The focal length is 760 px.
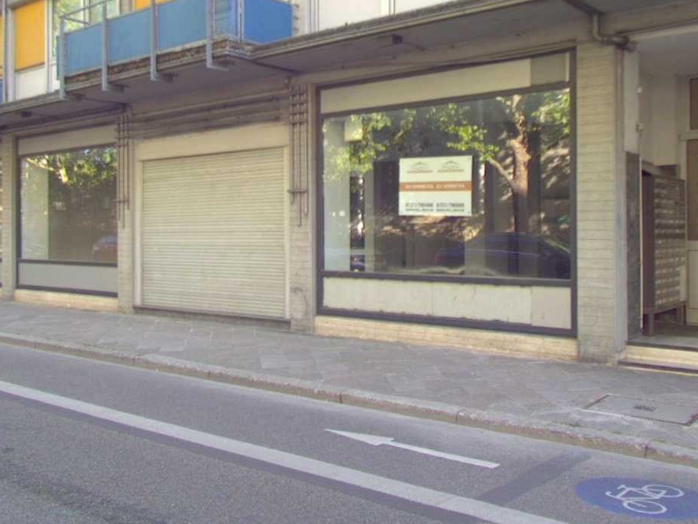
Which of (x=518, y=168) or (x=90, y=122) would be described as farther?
(x=518, y=168)

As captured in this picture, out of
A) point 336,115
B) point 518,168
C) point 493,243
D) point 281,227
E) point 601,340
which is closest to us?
point 601,340

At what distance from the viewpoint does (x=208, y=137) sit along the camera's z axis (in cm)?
1165

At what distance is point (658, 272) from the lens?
28.3 ft

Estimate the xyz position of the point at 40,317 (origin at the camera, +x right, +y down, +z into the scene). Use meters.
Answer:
(-5.42, 0.95, 12.92)

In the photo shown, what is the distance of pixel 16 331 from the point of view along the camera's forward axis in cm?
1139

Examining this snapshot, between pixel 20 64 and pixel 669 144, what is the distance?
12153mm

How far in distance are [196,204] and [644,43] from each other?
267 inches

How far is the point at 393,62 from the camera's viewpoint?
375 inches

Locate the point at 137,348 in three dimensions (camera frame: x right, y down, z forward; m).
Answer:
(-2.76, 1.09, 9.68)

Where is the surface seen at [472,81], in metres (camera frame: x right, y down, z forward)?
(1.43, -2.07, 8.99)

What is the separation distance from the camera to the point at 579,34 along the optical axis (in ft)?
26.9

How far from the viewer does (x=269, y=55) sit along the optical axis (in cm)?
955

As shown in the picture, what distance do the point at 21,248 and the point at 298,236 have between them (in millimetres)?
7769

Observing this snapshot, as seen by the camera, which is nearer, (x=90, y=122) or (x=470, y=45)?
(x=470, y=45)

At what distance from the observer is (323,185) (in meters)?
10.4

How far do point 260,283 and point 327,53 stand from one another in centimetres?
347

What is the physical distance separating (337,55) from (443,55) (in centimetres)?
135

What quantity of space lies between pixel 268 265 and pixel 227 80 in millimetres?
2676

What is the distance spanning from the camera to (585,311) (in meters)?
8.25

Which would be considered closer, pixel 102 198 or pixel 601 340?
pixel 601 340

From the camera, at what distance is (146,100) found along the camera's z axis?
40.4ft

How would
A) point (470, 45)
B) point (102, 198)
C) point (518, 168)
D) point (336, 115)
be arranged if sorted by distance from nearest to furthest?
point (470, 45)
point (336, 115)
point (518, 168)
point (102, 198)
